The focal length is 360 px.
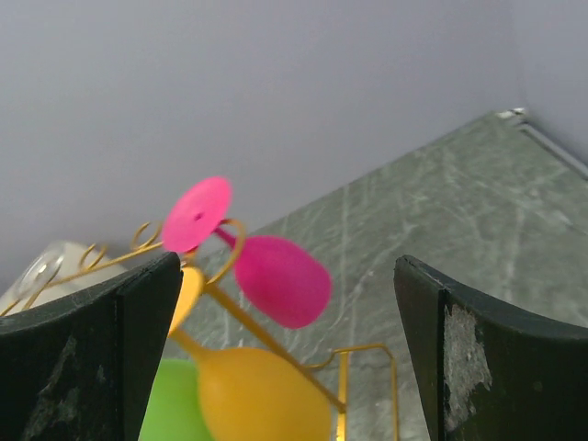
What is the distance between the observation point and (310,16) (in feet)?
1.88

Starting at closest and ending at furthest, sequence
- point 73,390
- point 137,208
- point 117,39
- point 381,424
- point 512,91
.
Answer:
1. point 73,390
2. point 381,424
3. point 117,39
4. point 512,91
5. point 137,208

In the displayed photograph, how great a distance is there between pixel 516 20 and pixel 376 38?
0.746 feet

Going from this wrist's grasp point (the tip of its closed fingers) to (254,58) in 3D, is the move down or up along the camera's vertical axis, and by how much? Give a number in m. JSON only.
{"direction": "up", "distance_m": 0.286}

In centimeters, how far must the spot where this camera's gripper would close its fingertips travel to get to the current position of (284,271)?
20.6

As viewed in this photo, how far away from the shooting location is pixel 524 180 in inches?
22.50

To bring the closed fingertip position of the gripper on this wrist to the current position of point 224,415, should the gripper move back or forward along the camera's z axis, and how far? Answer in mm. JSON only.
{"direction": "forward", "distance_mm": 94}

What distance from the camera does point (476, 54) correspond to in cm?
63.6

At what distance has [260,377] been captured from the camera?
0.25 meters

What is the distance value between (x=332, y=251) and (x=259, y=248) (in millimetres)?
347

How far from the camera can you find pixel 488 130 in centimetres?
68.6

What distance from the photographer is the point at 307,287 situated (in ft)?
1.18

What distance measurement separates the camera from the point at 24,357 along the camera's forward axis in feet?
0.21

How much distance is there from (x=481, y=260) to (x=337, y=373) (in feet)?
0.86

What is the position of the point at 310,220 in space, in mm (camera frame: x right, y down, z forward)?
(20, 5, 773)

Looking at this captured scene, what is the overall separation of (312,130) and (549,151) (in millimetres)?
407

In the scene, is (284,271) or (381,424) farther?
(381,424)

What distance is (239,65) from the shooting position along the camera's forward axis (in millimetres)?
612

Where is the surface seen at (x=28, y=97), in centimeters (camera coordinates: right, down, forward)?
(-46.4, -20.4, 60.8)

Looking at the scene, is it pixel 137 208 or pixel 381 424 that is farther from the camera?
pixel 137 208

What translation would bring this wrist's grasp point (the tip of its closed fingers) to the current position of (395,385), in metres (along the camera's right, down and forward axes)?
(0.124, 0.198, 0.310)

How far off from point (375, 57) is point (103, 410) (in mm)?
652

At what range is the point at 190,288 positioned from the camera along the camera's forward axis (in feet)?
0.72

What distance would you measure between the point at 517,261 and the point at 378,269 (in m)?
0.20

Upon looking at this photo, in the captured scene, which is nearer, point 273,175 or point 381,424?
point 381,424

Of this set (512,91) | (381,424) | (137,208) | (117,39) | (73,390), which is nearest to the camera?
(73,390)

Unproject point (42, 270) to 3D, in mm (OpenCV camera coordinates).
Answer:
(-286, 58, 396)
